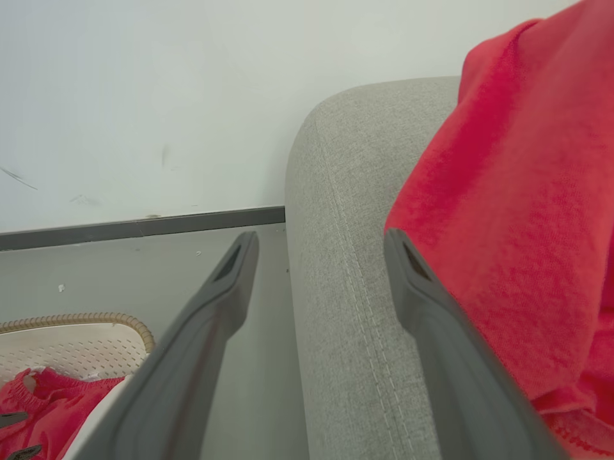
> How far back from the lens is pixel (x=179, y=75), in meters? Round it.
0.41 meters
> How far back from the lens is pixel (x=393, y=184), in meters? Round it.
0.21 meters
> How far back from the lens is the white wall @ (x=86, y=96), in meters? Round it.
0.41 meters
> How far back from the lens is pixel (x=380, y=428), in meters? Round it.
0.14 meters
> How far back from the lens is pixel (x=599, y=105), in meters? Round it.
0.08 meters
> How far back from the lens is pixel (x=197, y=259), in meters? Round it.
0.59 meters
